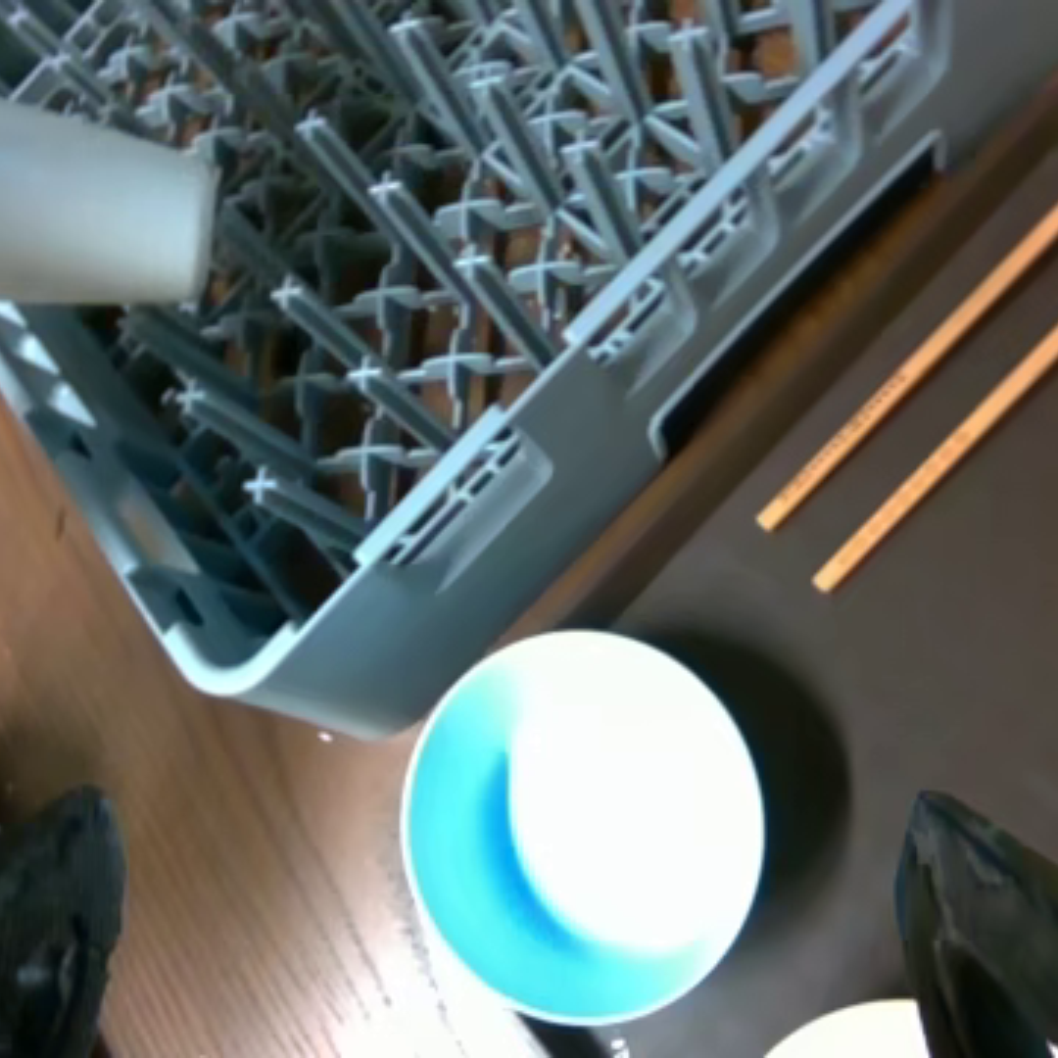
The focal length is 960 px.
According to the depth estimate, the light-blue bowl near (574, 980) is 30.7 centimetres from the camera.
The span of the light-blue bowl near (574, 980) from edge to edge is 11.9 centimetres.
